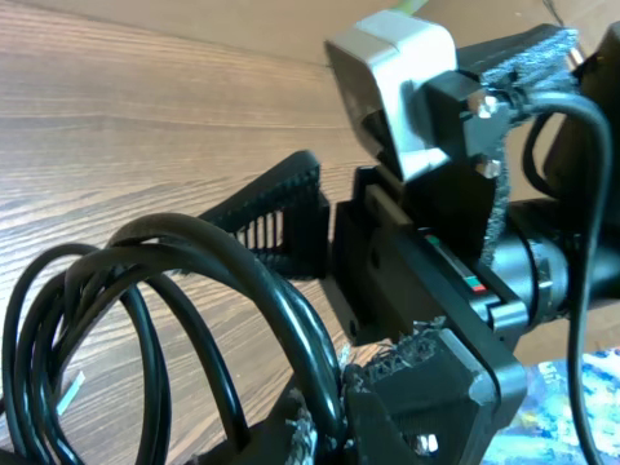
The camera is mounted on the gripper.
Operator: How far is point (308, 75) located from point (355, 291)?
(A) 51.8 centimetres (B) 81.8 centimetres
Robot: (B)
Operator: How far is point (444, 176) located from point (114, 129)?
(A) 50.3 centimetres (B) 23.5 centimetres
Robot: (A)
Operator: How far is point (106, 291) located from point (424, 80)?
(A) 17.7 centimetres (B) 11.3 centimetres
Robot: (B)
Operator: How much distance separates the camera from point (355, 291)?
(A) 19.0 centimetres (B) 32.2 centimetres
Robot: (A)
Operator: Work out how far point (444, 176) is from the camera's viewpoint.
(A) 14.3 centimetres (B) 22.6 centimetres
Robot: (A)
